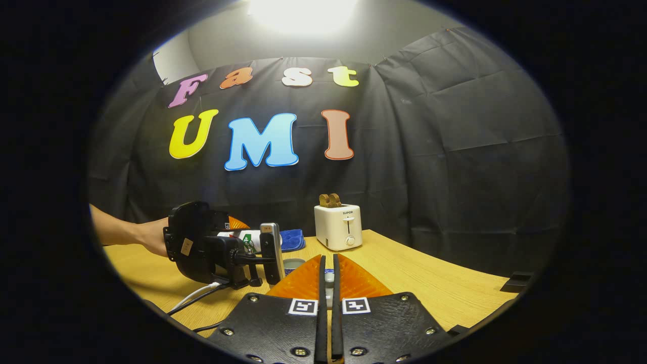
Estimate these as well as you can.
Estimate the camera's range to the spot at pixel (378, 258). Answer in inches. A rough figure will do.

It's about 15 in away.

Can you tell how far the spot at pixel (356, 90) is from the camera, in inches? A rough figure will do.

That's 35 in.

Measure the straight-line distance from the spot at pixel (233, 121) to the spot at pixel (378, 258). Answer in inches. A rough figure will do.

Estimated: 37 in.

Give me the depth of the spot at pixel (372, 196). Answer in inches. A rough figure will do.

Around 31 in.

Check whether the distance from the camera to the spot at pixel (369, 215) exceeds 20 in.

yes

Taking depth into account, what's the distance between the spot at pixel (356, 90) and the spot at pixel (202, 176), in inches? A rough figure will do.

Somewhere around 43 in.

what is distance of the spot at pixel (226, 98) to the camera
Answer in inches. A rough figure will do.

Estimated at 28 in.

